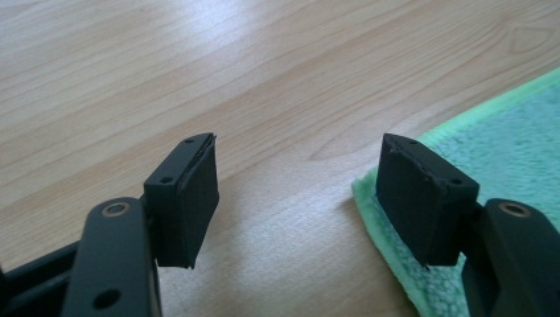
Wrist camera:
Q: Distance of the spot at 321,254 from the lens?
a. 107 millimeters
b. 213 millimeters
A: a
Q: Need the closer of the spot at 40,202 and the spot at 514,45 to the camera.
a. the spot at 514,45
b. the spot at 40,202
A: b
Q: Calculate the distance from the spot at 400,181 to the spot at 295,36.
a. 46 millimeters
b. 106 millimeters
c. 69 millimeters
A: b
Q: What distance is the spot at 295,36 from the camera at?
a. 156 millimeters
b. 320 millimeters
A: a
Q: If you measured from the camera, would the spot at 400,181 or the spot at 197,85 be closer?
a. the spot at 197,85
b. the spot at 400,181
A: b
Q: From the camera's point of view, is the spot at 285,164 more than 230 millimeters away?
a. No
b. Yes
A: a
